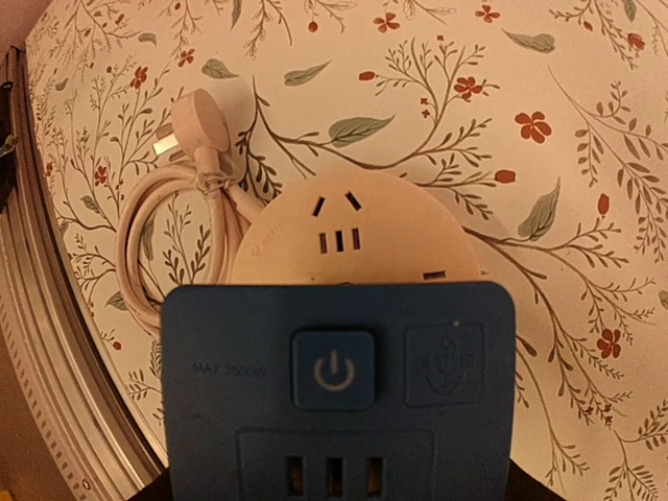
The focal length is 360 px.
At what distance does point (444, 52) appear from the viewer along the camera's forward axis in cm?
15.4

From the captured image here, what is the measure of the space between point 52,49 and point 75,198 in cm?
23.3

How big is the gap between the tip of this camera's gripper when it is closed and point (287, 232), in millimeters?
77

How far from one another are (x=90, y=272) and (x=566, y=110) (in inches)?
12.03

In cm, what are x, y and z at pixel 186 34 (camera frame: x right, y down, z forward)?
(-10.5, -15.0, 20.4)

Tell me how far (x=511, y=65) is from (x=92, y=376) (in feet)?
1.080

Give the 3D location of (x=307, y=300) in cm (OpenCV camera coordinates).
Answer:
(-0.4, 0.8, 5.3)

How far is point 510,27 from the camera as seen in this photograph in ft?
0.472

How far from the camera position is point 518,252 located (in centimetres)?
13.9

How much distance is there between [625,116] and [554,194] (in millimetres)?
61

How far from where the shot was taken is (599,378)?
4.85 inches

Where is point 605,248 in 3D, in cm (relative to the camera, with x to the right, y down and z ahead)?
(12.0, 0.0, 12.7)

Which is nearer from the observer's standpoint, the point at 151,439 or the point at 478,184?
the point at 478,184

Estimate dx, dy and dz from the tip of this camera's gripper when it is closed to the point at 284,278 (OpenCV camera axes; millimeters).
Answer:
(-21, -41, 44)

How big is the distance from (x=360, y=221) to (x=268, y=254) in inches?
1.52

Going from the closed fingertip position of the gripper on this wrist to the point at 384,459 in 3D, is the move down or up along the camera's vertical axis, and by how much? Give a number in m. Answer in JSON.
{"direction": "up", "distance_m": 0.019}

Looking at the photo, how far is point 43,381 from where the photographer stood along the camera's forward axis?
227 mm

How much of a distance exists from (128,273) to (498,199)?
0.685 feet

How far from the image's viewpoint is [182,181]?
18.3 centimetres

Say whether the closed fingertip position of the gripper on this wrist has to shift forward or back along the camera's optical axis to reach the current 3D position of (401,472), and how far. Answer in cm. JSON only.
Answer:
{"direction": "back", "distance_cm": 4.5}

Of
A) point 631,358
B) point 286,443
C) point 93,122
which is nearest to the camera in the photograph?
point 286,443

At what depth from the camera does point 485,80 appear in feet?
0.483

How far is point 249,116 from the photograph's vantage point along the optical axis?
18.2 cm

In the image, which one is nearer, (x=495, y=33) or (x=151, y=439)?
(x=495, y=33)

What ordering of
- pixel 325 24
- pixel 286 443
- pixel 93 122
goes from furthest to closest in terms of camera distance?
pixel 93 122 > pixel 325 24 > pixel 286 443

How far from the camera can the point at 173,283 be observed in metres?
0.188

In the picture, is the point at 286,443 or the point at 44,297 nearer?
the point at 286,443
